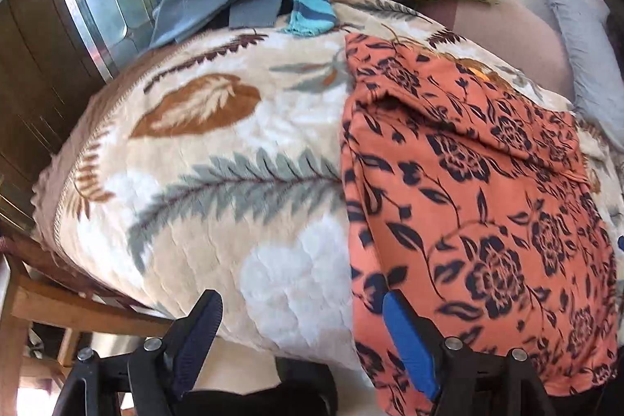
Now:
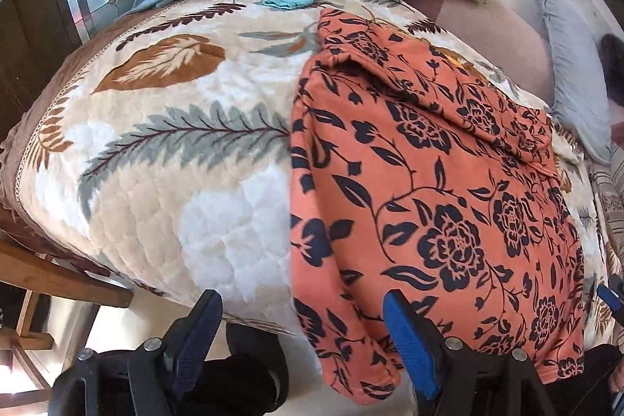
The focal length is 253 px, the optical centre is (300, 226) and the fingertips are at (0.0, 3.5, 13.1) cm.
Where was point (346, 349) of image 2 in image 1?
[403, 382]
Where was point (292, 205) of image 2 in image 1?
[352, 257]
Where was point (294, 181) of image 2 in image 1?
[352, 235]
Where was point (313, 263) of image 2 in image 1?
[375, 312]
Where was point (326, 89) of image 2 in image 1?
[370, 131]
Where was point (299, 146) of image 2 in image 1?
[354, 199]
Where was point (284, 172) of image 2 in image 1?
[339, 222]
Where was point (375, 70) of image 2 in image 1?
[412, 102]
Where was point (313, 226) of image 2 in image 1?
[374, 279]
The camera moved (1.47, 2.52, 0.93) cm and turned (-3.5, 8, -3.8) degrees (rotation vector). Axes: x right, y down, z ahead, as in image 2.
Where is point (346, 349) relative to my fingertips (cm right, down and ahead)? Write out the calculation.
Same point in image 1: (403, 382)
Lens distortion: too large to triangulate
Estimated depth: about 14.6 cm
Right of the camera: about 2.9 cm
Down from the camera: about 7.9 cm
Offset = (right, down, depth) - fingertips = (2.9, 7.9, 14.6) - (0.0, 3.5, 13.1) = (2.9, 4.4, 1.5) cm
Between the fingers? no
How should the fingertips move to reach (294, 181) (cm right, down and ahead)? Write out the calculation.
Same point in image 1: (352, 235)
Lens distortion: small
With the camera's turn undone = (352, 235) rotated by (3.5, -8, 3.8) degrees = (316, 222)
Parallax in y = 222 - 181 = 41 px
Pixels from centre = 222 - 226 = -4 px
Depth = (focal length * move down - pixels from centre * move ahead) / parallax = (253 * 2.52 - (-4) * 0.93) / 41 = (637.56 - (-3.72)) / 41 = 641.28 / 41 = 15.6 cm
Right of the camera = (x - centre x) * depth / focal length = (294 - 300) * 15.6 / 253 = -0.4 cm
Down from the camera = (y - centre y) * depth / focal length = (181 - 226) * 15.6 / 253 = -2.8 cm
Offset = (right, down, depth) - fingertips = (-0.4, -2.8, 15.6) - (0.0, 3.5, 13.1) = (-0.4, -6.3, 2.5) cm
Between the fingers? no
